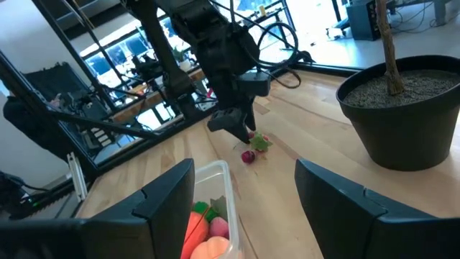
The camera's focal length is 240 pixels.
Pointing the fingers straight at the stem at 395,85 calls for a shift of 17.1cm right and 1.1cm up.
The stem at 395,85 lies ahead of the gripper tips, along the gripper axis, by 15.9cm.
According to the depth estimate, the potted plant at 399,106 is 21.6cm from the camera.
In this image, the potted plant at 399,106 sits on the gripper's right.
